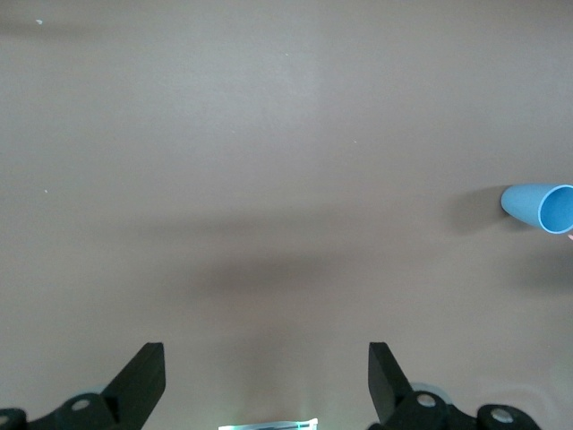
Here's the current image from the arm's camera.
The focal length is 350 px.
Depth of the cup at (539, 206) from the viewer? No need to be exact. Close to 527 millimetres.
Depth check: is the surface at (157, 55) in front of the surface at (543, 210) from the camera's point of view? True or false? true
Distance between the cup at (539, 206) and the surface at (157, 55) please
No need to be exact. roughly 622 millimetres
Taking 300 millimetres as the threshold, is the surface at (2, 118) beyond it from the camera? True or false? true
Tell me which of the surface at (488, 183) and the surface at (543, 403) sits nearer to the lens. The surface at (488, 183) is the nearer one.
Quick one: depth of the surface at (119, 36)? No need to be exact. Close to 499 millimetres.
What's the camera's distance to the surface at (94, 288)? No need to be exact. The depth is 589 millimetres.
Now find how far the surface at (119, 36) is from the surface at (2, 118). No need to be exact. Roughly 214 millimetres in a straight line.
